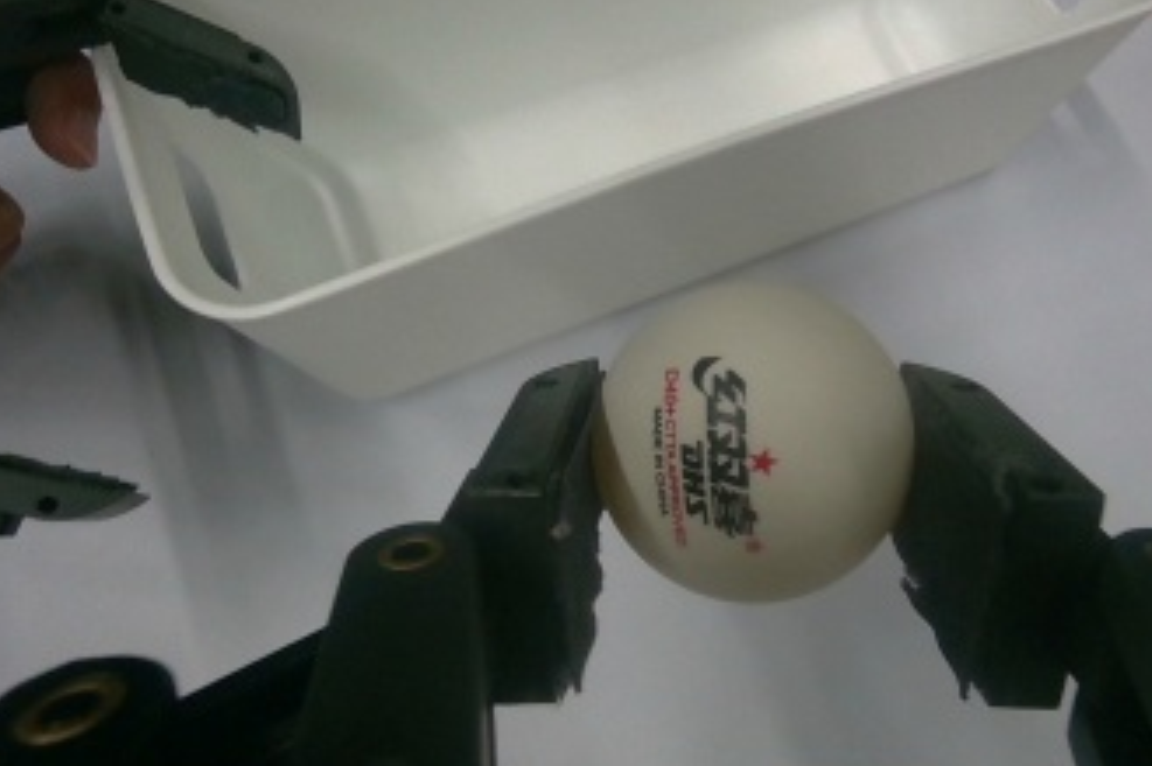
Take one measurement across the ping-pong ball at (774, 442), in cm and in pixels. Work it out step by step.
Actual size ≈ 3.7 cm
Edges: (593, 442), (912, 442)
Size in pixels = 912 − 593 = 319 px
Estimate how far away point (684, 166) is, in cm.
18.2
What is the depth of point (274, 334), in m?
0.174
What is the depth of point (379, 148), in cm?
27.0
